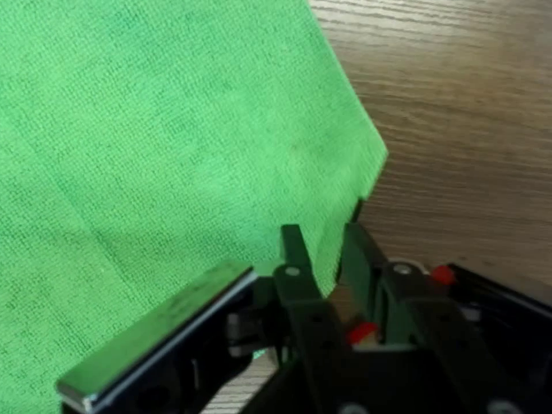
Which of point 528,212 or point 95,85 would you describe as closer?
point 95,85

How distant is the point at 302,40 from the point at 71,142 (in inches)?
4.61

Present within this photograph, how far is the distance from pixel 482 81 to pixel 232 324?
0.184 m

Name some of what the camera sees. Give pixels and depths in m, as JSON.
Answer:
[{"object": "cloth", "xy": [137, 144], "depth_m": 0.197}]

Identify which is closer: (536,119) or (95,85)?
(95,85)

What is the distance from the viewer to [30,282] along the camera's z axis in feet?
0.667

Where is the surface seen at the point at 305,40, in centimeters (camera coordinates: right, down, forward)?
(1.4, -7.8, 19.9)

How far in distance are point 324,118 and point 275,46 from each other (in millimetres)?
42

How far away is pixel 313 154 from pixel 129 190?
0.092 m

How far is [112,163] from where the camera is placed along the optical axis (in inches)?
7.75

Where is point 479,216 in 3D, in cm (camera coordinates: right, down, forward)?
(11.1, 0.5, 23.7)

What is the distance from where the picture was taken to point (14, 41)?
0.178 m

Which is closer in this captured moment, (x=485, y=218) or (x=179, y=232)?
(x=179, y=232)

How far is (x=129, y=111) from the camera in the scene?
7.58 inches

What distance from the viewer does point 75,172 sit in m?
0.195

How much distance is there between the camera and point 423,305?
0.103 meters

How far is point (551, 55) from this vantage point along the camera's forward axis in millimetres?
221

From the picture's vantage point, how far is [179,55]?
0.191 meters
